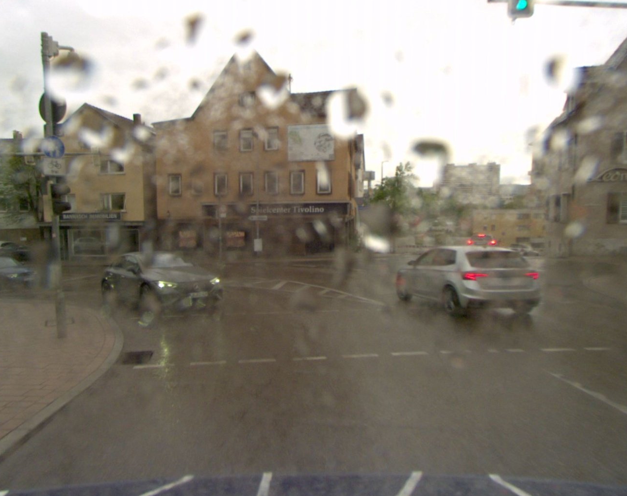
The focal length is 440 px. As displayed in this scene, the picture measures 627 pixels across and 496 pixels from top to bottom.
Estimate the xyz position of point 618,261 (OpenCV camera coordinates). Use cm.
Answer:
(1508, 69, 2398)

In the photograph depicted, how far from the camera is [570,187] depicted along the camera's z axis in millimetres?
28084

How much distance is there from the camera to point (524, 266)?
8.30m

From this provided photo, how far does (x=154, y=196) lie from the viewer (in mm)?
32422

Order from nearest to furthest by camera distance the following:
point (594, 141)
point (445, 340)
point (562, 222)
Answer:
point (445, 340)
point (594, 141)
point (562, 222)

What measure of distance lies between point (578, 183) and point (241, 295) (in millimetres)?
21781

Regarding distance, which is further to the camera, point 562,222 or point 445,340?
point 562,222

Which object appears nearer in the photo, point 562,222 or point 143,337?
point 143,337

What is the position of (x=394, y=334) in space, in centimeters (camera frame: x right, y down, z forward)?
(140, 158, 821)

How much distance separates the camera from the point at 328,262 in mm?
24983

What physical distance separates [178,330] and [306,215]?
65.6 ft

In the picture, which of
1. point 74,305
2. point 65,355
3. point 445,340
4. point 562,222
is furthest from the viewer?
point 562,222

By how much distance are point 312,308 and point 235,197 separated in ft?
65.6

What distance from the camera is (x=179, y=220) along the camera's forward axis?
30.8 meters

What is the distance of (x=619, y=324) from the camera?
368 inches

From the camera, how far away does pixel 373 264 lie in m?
23.5

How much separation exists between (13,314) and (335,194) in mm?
20765

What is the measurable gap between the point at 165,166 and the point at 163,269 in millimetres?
20138

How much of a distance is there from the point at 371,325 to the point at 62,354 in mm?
5683

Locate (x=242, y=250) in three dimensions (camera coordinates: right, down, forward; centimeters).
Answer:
(-516, 20, 3042)

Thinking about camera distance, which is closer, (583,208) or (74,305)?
(74,305)

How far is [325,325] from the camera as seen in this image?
910cm

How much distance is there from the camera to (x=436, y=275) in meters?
10.1
